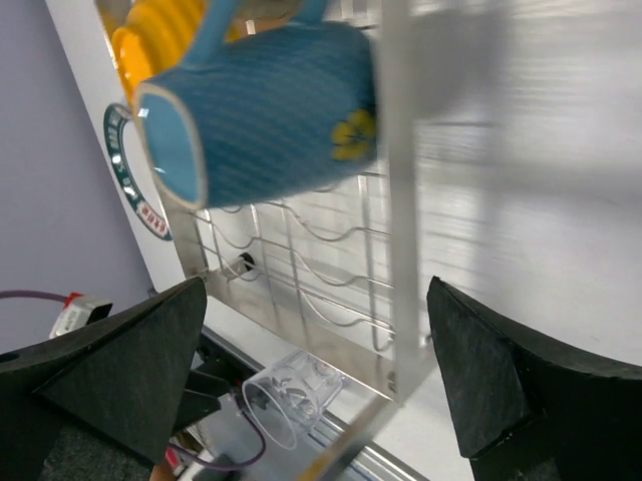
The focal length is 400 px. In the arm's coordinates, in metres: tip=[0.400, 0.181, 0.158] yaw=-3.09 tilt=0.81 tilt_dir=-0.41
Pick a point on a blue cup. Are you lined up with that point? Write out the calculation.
Blue cup: at (259, 117)
Where the gripper would land if lowered straight down: (482, 180)
Gap right in the image ≈ -0.035 m
Gap up in the image ≈ 0.056 m
Image right, in the arm's axes = (cos(yaw), sin(yaw)) = (cos(-3.09), sin(-3.09)) = (-0.999, -0.052)
Image up, in the arm's axes = (-sin(yaw), cos(yaw)) = (0.052, -0.999)
Move = gap right × image right + gap up × image up = -0.035 × (-0.999, -0.052) + 0.056 × (0.052, -0.999) = (0.038, -0.054) m
Goal = tip + move = (0.400, 0.181) + (0.038, -0.054) = (0.438, 0.127) m
Length of the move = √(0.038² + (-0.054)²) = 0.066 m
Lined up (within 0.02 m)? 0.066 ≥ 0.02, so no
